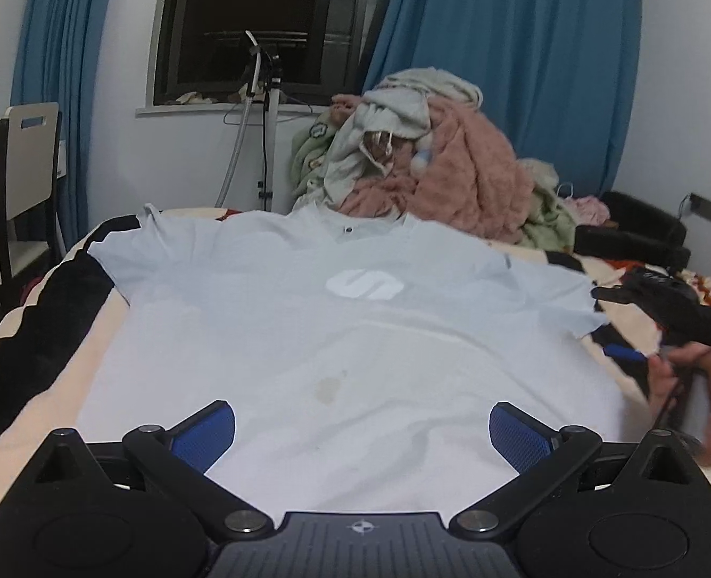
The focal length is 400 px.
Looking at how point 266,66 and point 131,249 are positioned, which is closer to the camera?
point 131,249

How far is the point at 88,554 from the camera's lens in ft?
0.135

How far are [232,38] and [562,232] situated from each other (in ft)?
5.475

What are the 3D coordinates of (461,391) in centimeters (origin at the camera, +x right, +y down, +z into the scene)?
(9.7, 9.4, 34.8)

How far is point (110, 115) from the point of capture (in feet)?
4.869

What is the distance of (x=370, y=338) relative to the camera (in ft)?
1.354

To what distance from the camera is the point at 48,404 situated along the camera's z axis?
0.820 ft

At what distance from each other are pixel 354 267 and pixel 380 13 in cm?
160.3

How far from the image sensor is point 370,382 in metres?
0.351

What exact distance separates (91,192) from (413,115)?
1533mm

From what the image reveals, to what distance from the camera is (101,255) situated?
44.3 cm

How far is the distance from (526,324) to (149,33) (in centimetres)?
191.6

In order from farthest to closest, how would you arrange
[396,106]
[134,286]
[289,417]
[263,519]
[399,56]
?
[399,56] → [396,106] → [134,286] → [289,417] → [263,519]

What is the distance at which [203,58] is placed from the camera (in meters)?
1.550

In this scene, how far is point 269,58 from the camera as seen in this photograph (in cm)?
121.7

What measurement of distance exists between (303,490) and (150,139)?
1.818 meters

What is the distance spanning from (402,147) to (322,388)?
109.5cm

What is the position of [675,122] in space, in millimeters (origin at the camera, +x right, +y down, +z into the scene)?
(1567, -858, 1351)

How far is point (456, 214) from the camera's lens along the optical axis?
117.8 centimetres

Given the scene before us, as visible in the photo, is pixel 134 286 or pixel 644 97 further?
pixel 644 97

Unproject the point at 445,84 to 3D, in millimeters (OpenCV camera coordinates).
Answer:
(326, -757, 1304)

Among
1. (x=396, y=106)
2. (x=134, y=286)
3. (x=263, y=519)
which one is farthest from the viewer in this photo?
(x=396, y=106)

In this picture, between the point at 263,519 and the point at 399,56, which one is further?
the point at 399,56
